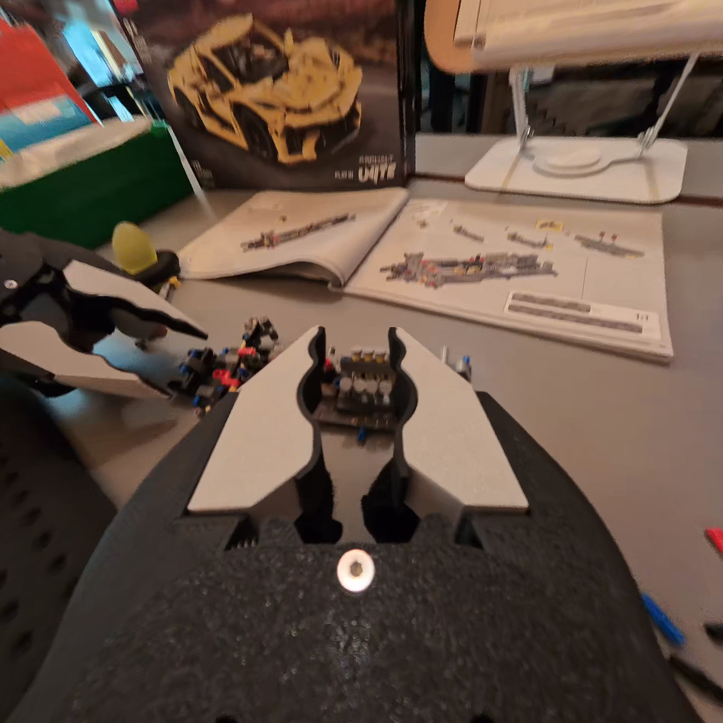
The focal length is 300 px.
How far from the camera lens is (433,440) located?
78 millimetres

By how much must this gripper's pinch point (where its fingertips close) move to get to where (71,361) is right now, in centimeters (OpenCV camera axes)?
(-19.0, 1.5, 4.8)

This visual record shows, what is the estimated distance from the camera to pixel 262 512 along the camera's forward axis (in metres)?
0.06

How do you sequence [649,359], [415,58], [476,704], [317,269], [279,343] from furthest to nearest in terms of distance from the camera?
[415,58] → [317,269] → [279,343] → [649,359] → [476,704]

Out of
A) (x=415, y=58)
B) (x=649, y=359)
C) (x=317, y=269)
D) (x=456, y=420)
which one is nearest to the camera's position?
(x=456, y=420)

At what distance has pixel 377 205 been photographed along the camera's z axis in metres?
0.38

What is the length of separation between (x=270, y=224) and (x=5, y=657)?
1.437ft

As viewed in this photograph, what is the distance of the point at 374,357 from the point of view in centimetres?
19.6

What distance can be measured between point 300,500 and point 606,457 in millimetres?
184

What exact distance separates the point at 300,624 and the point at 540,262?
12.70 inches

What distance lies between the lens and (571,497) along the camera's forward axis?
0.06 metres

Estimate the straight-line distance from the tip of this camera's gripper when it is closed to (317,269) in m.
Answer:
0.17

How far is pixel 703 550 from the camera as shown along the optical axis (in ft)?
0.46

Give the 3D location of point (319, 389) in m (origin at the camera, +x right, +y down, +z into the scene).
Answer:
(-0.016, 0.011, 0.117)

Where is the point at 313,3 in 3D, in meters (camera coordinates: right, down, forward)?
(-0.051, -0.378, 0.321)

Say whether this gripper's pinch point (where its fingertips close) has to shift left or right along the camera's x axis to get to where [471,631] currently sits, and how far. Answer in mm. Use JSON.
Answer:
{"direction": "right", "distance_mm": 16}

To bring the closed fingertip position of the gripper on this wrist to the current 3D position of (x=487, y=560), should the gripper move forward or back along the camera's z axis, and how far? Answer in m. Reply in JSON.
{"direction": "back", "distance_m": 0.102}

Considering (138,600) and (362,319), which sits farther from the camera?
(362,319)

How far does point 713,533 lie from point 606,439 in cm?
5.4

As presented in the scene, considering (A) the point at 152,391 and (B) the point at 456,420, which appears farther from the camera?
(A) the point at 152,391

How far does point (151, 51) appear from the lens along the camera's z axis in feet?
1.35

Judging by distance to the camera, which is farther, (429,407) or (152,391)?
(152,391)

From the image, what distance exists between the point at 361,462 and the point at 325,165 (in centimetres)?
43.3

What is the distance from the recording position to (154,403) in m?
0.25

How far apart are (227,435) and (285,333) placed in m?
0.21

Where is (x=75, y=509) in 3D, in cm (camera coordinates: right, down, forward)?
(-17.3, 9.0, 18.4)

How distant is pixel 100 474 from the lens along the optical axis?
217 mm
